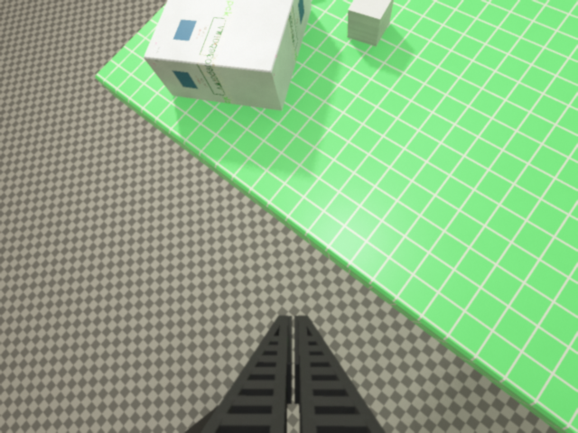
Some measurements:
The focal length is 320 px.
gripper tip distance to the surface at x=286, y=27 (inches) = 7.5
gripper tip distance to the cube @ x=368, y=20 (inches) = 8.6
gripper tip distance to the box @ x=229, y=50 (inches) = 7.1
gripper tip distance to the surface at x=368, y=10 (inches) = 8.7
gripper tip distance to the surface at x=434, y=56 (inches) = 8.8
